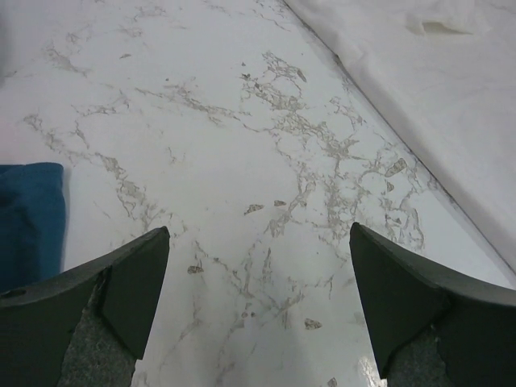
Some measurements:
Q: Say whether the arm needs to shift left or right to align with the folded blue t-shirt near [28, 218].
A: From what I can see, left.
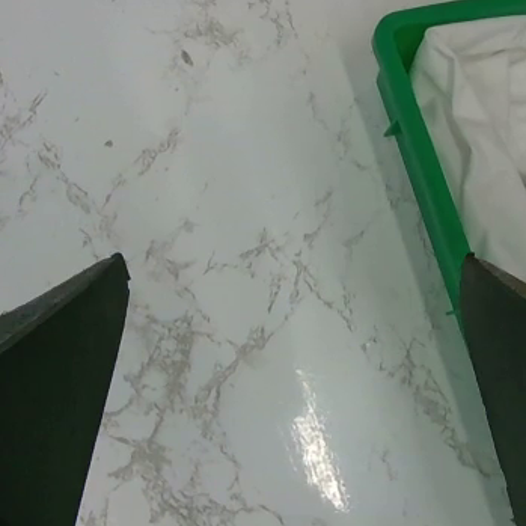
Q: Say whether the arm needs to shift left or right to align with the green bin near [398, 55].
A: From what I can see, right.
